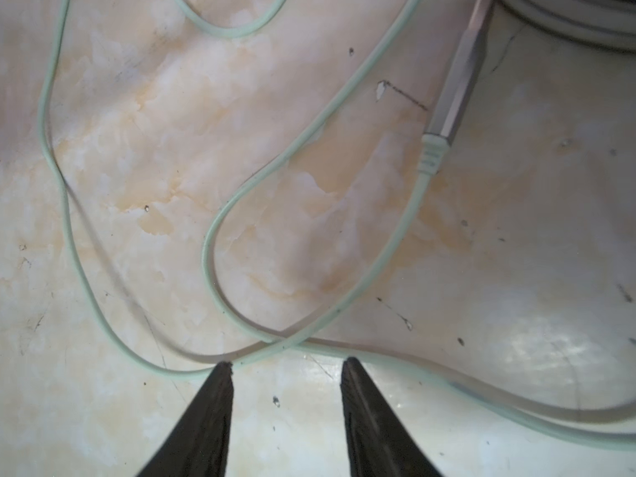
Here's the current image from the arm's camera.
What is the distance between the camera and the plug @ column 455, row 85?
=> The camera is 0.107 metres from the plug @ column 455, row 85.
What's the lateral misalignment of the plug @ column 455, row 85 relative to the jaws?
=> I'd say 0.066 metres right.
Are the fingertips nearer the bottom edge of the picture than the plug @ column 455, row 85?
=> Yes.
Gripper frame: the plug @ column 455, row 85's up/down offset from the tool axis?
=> Jog 0.080 metres up.
